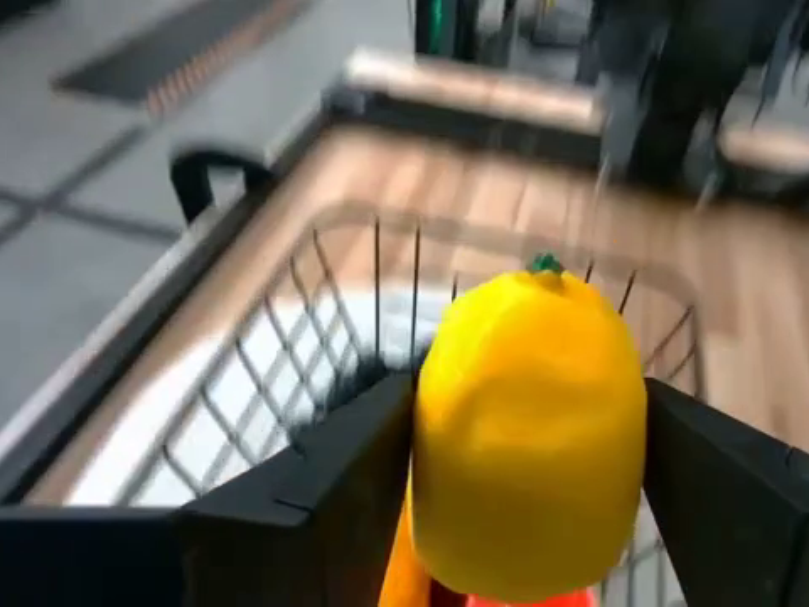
Operator: How distant is the yellow toy lemon at (530, 449) from the gripper fingertips? No need to be exact.
Robot: Approximately 0.03 m
